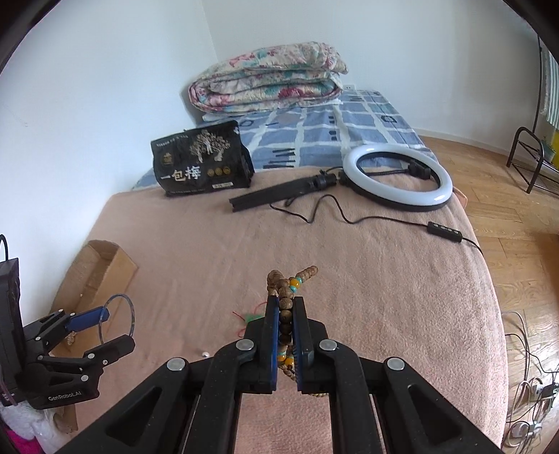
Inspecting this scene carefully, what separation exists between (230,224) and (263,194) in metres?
0.08

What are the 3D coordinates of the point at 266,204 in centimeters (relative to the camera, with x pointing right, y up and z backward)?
(-2.5, 4.4, -42.9)

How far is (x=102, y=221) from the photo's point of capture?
529mm

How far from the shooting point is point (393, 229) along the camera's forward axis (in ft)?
1.09

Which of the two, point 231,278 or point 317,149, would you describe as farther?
point 317,149

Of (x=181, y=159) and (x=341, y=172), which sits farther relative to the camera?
(x=181, y=159)

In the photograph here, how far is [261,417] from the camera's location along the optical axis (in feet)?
0.58

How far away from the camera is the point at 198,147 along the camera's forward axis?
440mm

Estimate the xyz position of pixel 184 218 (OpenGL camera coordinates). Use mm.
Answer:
(-205, 21, -448)

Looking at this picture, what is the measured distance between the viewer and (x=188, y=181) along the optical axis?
478 millimetres

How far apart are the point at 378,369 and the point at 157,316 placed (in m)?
0.34

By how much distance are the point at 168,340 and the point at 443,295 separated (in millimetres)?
393

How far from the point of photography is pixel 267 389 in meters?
0.06

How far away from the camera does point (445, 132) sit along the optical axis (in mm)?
1163

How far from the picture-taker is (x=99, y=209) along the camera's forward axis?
1.833 ft

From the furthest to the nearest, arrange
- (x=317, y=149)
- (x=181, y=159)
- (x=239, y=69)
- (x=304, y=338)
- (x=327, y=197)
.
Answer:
1. (x=239, y=69)
2. (x=317, y=149)
3. (x=181, y=159)
4. (x=327, y=197)
5. (x=304, y=338)

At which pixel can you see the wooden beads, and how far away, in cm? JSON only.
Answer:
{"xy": [285, 317], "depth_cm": 10.4}

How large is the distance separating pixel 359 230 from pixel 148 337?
1.233ft
